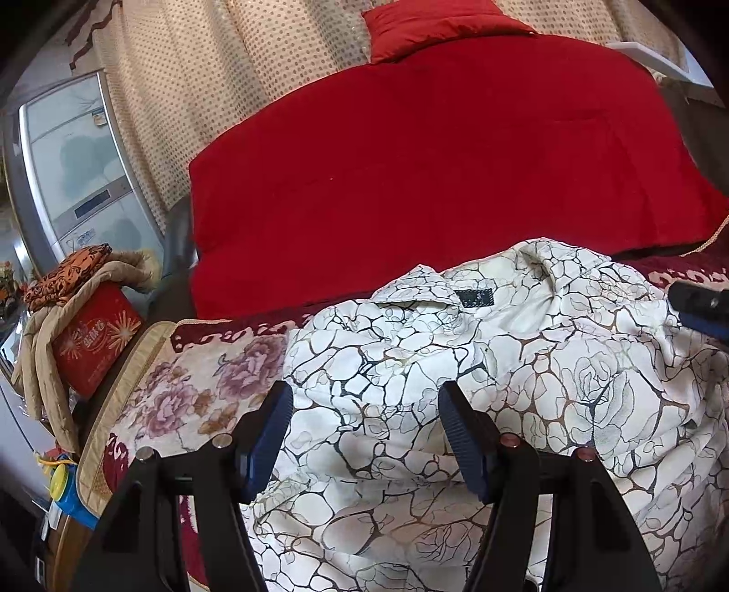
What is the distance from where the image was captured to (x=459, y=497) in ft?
0.449

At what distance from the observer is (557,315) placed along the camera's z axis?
0.747 ft

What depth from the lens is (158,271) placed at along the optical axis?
66.1 centimetres

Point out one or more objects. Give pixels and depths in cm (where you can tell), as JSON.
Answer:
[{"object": "red box", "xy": [91, 342]}, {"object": "red quilt", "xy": [433, 160], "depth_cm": 41.1}]

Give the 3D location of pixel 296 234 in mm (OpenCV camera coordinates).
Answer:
(-131, -145, 505)

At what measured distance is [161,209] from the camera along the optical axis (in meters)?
0.872

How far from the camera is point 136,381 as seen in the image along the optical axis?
46.1 centimetres

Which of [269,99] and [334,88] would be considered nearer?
[334,88]

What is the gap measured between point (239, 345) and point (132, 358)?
35.8cm

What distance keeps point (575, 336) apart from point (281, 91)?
2.996 ft

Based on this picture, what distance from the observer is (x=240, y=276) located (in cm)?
55.0

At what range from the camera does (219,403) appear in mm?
324

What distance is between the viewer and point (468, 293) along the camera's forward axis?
327mm

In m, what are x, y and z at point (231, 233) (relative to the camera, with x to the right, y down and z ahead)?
(-0.316, -0.184, 0.587)

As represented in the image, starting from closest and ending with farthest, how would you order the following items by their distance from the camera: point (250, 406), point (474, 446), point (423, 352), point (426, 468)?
point (474, 446) < point (426, 468) < point (423, 352) < point (250, 406)

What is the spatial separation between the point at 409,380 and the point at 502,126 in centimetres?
45.2

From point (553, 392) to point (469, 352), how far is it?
0.082m

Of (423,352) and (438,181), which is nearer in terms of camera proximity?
(423,352)
